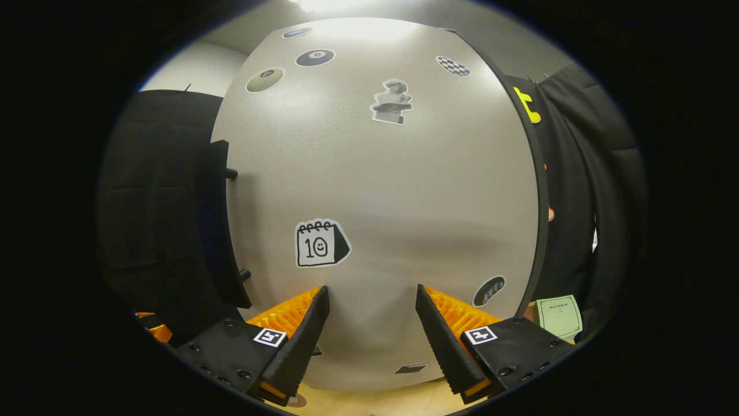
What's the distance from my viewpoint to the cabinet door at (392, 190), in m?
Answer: 0.144 m.
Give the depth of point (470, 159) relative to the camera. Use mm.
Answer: 147 mm.
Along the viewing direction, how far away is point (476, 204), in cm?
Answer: 14.8 cm.
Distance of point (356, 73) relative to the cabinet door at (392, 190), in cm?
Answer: 14.5 cm.
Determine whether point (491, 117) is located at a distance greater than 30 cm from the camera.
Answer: No.
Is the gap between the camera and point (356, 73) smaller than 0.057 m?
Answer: No.
